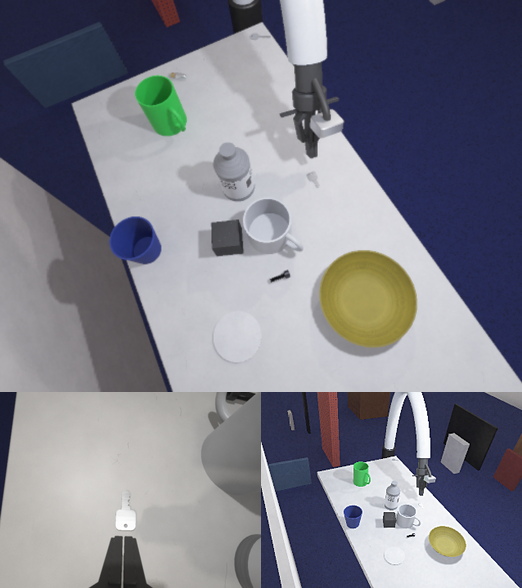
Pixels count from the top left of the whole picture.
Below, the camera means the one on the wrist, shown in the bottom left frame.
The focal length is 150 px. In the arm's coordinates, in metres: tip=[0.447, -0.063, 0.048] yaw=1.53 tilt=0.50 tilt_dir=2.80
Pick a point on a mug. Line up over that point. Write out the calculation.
Mug: pixel (238, 447)
Where the gripper would land: (115, 544)
Offset right in the image ~ 0.100 m
Offset up in the image ~ 0.088 m
Image right, in the arm's axes = (cos(yaw), sin(yaw)) = (cos(1.53), sin(1.53)) = (0.041, 0.999)
Image up, in the arm's axes = (-sin(yaw), cos(yaw)) = (-0.999, 0.041)
Move = offset right * image right + offset up * image up = 0.100 * (0.041, 0.999) + 0.088 * (-0.999, 0.041) = (-0.084, 0.104) m
Target = tip + move = (0.447, -0.063) + (-0.084, 0.104) = (0.363, 0.041) m
Length of the move = sqrt((-0.084)**2 + 0.104**2) = 0.134 m
Lined up to begin with (within 0.02 m)? 0.134 >= 0.02, so no
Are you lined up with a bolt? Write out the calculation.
Bolt: pixel (239, 396)
Where the gripper would land: (115, 544)
Offset right in the image ~ 0.154 m
Offset up in the image ~ 0.188 m
Image right, in the arm's axes = (cos(yaw), sin(yaw)) = (cos(1.53), sin(1.53)) = (0.041, 0.999)
Image up, in the arm's axes = (-sin(yaw), cos(yaw)) = (-0.999, 0.041)
Move = offset right * image right + offset up * image up = 0.154 * (0.041, 0.999) + 0.188 * (-0.999, 0.041) = (-0.181, 0.162) m
Target = tip + move = (0.447, -0.063) + (-0.181, 0.162) = (0.266, 0.099) m
Length of the move = sqrt((-0.181)**2 + 0.162**2) = 0.243 m
Lined up (within 0.02 m)? 0.243 >= 0.02, so no
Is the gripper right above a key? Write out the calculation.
Key: pixel (125, 514)
Where the gripper would land: (115, 544)
Offset right in the image ~ 0.008 m
Offset up in the image ~ 0.028 m
Image right, in the arm's axes = (cos(yaw), sin(yaw)) = (cos(1.53), sin(1.53)) = (0.041, 0.999)
Image up, in the arm's axes = (-sin(yaw), cos(yaw)) = (-0.999, 0.041)
Move = offset right * image right + offset up * image up = 0.008 * (0.041, 0.999) + 0.028 * (-0.999, 0.041) = (-0.028, 0.009) m
Target = tip + move = (0.447, -0.063) + (-0.028, 0.009) = (0.419, -0.054) m
Length of the move = sqrt((-0.028)**2 + 0.009**2) = 0.029 m
Lined up (within 0.02 m)? 0.029 >= 0.02, so no
